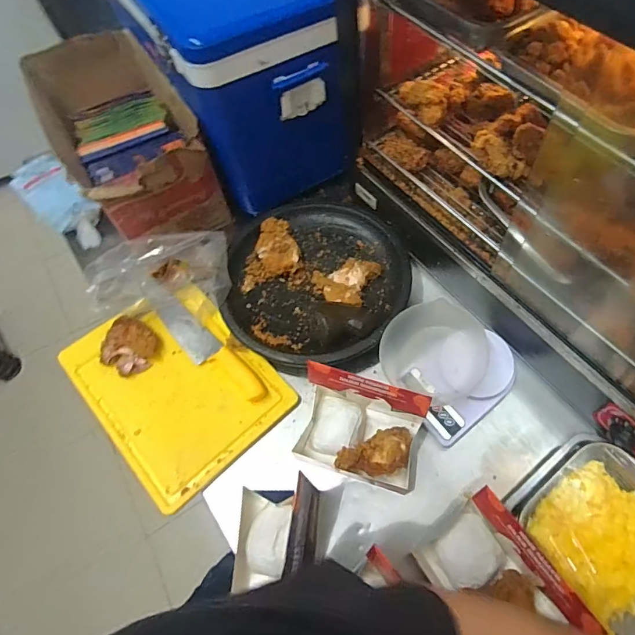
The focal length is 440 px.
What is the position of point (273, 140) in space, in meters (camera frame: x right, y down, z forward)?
(-0.074, -0.321, 0.778)

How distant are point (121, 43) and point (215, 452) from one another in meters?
0.85

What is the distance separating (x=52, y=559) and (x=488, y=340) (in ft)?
5.93

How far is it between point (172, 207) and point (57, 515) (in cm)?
148.2

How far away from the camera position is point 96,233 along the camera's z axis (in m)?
0.92

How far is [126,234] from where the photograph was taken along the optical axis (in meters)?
0.83

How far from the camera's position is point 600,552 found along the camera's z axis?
1.818 ft

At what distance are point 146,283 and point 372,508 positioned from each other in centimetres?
58.4

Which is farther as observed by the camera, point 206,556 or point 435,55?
point 206,556

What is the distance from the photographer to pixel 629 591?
53.4 cm

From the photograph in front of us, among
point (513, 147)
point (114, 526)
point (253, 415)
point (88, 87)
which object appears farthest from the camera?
point (114, 526)

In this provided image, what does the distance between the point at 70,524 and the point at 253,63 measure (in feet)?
5.90

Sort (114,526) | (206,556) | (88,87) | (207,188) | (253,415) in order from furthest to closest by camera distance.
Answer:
(114,526) > (206,556) > (88,87) > (207,188) > (253,415)

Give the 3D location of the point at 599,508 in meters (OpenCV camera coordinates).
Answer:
(0.395, 0.263, 0.580)

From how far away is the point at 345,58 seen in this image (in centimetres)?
64.4

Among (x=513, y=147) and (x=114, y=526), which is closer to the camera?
(x=513, y=147)

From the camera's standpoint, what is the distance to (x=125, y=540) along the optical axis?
190.3 centimetres

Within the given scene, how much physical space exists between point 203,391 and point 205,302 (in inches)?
6.12

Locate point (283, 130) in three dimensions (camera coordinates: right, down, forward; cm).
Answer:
(-5.5, -33.7, 76.7)

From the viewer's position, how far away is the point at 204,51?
0.64 meters

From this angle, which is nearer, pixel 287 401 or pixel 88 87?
pixel 287 401

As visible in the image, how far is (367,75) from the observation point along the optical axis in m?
0.72

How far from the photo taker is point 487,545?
58.6cm
